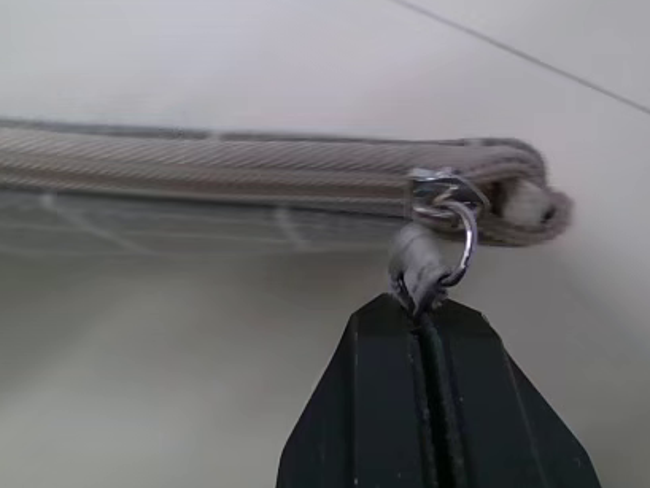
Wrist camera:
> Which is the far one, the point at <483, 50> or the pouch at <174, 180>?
point at <483, 50>
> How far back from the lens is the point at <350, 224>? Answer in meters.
0.092
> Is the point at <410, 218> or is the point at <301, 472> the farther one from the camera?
point at <410, 218>
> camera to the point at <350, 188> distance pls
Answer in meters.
0.088
